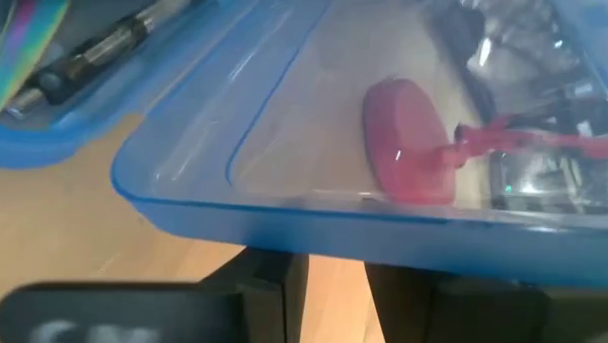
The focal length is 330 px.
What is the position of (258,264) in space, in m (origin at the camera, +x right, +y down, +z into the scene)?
(-0.009, 0.019, 0.066)

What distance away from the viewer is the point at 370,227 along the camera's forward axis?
62mm

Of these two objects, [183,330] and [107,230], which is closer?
[183,330]

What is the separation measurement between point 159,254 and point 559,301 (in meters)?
0.13

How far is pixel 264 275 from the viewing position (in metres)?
0.06

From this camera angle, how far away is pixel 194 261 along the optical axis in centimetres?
14.1

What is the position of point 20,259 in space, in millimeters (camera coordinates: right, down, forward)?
(-87, 27, 99)

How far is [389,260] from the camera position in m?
0.07

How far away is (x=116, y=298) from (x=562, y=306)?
0.05m

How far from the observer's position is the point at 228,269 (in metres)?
0.06

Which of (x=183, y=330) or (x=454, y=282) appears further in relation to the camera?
(x=454, y=282)

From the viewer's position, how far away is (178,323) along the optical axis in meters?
0.04

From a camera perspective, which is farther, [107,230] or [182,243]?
[182,243]

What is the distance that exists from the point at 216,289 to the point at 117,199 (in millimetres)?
108

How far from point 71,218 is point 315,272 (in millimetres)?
130

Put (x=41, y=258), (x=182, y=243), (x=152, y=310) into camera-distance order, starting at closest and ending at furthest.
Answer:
1. (x=152, y=310)
2. (x=41, y=258)
3. (x=182, y=243)

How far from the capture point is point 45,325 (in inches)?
1.42

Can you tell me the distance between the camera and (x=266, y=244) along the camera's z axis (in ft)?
0.24

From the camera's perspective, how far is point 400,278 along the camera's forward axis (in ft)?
0.24

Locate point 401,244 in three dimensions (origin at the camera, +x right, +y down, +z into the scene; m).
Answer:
(0.018, 0.014, 0.062)

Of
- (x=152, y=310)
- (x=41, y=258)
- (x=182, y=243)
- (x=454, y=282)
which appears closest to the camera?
(x=152, y=310)

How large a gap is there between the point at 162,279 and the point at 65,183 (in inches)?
1.98

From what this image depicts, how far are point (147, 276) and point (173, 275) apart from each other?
0.01 meters
